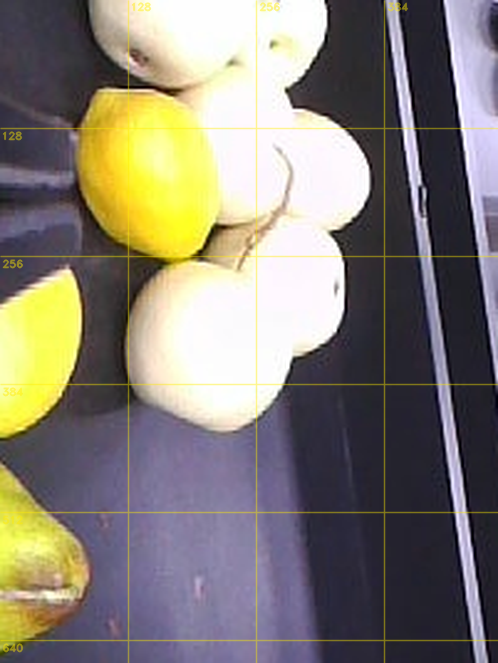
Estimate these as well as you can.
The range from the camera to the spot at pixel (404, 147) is 791 millimetres.
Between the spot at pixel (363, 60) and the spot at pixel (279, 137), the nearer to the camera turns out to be the spot at pixel (279, 137).
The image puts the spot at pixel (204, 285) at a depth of 587 millimetres.
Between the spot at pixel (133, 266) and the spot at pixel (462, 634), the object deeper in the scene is the spot at pixel (462, 634).
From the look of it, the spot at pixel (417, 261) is 795 millimetres from the camera.
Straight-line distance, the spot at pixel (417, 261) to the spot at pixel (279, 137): 194 millimetres.
